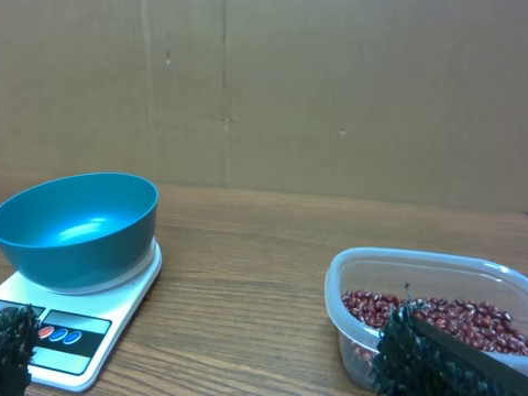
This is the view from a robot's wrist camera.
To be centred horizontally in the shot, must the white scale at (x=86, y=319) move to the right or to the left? right
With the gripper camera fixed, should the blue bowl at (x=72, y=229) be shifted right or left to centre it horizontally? right
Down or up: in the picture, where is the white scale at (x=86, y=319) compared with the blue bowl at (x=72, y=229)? down
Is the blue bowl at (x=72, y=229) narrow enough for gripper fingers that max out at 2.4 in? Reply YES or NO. NO
